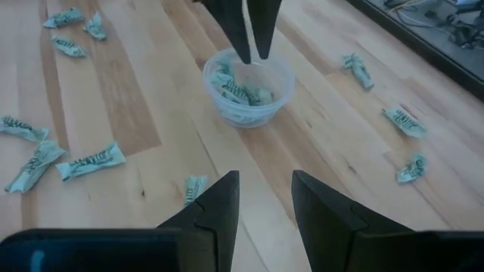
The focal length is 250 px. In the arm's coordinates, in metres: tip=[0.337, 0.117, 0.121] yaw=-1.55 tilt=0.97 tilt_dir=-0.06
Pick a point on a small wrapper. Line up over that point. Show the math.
Small wrapper: at (110, 158)
Spot straight below the gripper: (235, 245)
Offset right in the image ≈ -0.131 m
Offset up in the image ≈ 0.078 m
Image right, in the arm's axes = (cos(yaw), sin(yaw)) = (cos(-1.55), sin(-1.55)) = (0.021, -1.000)
Image up, in the arm's axes = (-sin(yaw), cos(yaw)) = (1.000, 0.021)
Move = offset right * image right + offset up * image up = -0.131 * (0.021, -1.000) + 0.078 * (1.000, 0.021) = (0.075, 0.133) m
Target = tip + move = (0.337, 0.117) + (0.075, 0.133) = (0.412, 0.250) m
Length of the move = sqrt(0.075^2 + 0.133^2) = 0.153 m
Lined up to begin with (within 0.02 m)? 0.153 >= 0.02, so no
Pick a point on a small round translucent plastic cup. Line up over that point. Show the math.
Small round translucent plastic cup: at (268, 72)
Spot straight below the gripper: (235, 245)
Offset right in the image ≈ 0.035 m
Offset up in the image ≈ 0.205 m
Image right, in the arm's axes = (cos(yaw), sin(yaw)) = (cos(-1.55), sin(-1.55)) = (0.021, -1.000)
Image up, in the arm's axes = (-sin(yaw), cos(yaw)) = (1.000, 0.021)
Move = offset right * image right + offset up * image up = 0.035 * (0.021, -1.000) + 0.205 * (1.000, 0.021) = (0.206, -0.031) m
Target = tip + move = (0.337, 0.117) + (0.206, -0.031) = (0.543, 0.086) m
Length of the move = sqrt(0.206^2 + (-0.031)^2) = 0.208 m
Lined up to begin with (within 0.02 m)? 0.208 >= 0.02, so no
